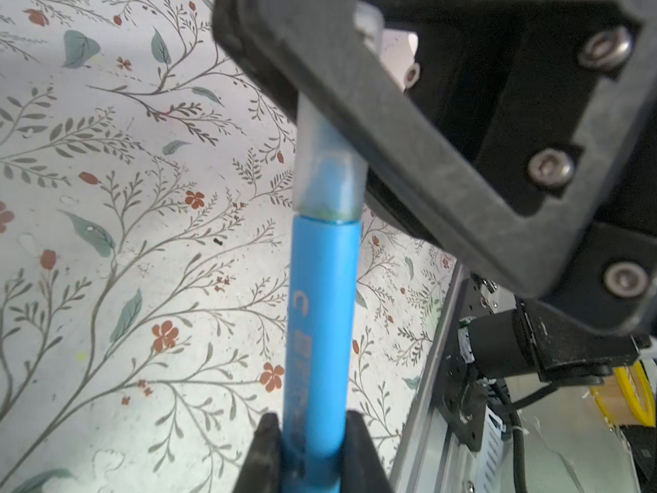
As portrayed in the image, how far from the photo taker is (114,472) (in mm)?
154

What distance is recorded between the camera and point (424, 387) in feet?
1.101

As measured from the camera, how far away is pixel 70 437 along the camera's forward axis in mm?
148

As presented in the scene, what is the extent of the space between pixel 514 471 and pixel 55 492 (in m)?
0.389

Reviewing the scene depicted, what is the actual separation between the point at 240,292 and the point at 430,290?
0.832ft

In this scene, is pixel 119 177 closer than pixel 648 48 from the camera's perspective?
No

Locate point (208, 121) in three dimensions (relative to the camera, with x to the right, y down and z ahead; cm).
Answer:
(-9.6, -9.4, 26.5)

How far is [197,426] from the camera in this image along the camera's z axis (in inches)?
7.29

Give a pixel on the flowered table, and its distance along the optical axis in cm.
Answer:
(13, 250), 15.4 cm

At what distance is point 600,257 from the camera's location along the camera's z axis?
7.3cm

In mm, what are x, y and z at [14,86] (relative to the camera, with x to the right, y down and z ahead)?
(-174, -83, 178)

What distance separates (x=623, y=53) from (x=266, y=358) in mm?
217

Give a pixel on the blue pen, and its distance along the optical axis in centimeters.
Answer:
[318, 355], 6.8 centimeters

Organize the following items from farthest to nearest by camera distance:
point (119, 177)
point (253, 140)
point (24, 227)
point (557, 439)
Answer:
1. point (557, 439)
2. point (253, 140)
3. point (119, 177)
4. point (24, 227)

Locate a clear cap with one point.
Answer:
(330, 172)

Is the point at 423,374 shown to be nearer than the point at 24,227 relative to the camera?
No

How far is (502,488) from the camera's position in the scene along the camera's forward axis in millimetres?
362

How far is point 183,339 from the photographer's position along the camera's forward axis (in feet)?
0.640

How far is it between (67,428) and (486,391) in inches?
15.37

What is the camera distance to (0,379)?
138 mm
